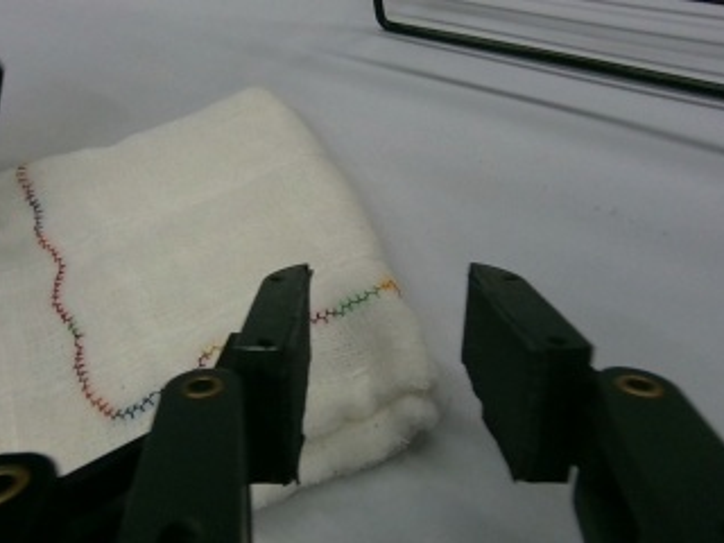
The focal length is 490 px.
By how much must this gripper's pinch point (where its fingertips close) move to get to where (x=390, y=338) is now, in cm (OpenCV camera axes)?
(0.2, 1.0, 1.1)

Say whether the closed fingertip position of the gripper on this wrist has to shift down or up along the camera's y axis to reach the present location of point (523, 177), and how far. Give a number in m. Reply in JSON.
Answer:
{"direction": "up", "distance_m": 0.038}

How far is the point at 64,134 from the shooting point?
0.223m

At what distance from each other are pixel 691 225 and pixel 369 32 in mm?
161

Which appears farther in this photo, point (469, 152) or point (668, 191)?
point (469, 152)

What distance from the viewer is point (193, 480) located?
51 millimetres

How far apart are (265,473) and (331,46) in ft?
0.688

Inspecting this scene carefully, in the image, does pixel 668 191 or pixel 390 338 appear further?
pixel 668 191

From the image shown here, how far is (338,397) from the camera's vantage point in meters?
0.121

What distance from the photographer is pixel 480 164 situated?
17.5 cm

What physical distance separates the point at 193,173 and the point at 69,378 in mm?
80

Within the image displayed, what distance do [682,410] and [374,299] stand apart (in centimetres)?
7.6

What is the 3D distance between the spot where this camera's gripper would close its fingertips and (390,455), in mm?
39

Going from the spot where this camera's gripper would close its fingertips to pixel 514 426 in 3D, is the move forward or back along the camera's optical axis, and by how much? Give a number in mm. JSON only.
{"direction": "back", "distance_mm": 36}

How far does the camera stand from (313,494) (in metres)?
0.120

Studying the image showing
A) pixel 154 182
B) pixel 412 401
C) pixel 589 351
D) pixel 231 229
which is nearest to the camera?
pixel 589 351

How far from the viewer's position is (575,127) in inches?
7.03

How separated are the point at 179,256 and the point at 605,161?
0.144 m

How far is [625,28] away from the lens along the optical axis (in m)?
0.207

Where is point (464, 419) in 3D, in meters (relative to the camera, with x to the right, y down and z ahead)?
(0.026, 0.038, 0.126)

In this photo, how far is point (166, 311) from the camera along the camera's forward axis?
142 mm

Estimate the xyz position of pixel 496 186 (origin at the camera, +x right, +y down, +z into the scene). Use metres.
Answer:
(0.045, -0.029, 0.168)

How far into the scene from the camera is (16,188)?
19.0 cm

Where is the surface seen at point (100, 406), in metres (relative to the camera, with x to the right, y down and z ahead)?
(-0.070, 0.036, 0.129)

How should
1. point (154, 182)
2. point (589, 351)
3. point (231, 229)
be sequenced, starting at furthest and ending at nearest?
point (154, 182) → point (231, 229) → point (589, 351)

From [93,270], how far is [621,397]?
0.506 ft
